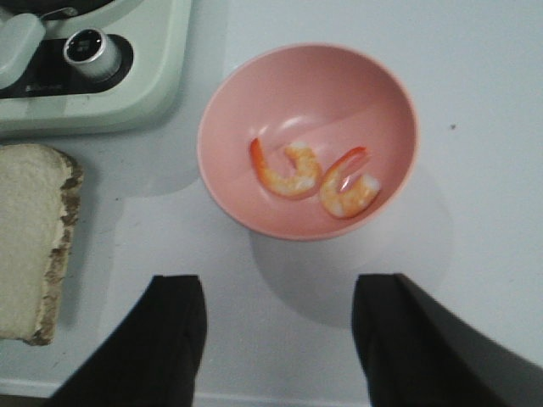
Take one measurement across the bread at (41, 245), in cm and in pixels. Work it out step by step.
Physical span ≈ 14.0 cm
Edge pixels: (41, 145), (41, 344)
Span in pixels = 344 − 145 = 199 px
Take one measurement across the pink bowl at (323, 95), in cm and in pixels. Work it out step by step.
Physical span ≈ 13.4 cm
Edge pixels: (198, 142), (417, 142)
Span in pixels = 417 − 198 = 219 px
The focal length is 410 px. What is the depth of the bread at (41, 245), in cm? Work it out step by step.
Depth = focal length × physical span / span in pixels = 410 × 14.0 / 199 = 28.8 cm
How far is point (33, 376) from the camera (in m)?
0.295
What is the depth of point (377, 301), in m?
0.098
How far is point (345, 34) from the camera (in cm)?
34.9
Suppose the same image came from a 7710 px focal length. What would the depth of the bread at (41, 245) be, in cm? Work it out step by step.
Depth = focal length × physical span / span in pixels = 7710 × 14.0 / 199 = 542.4 cm
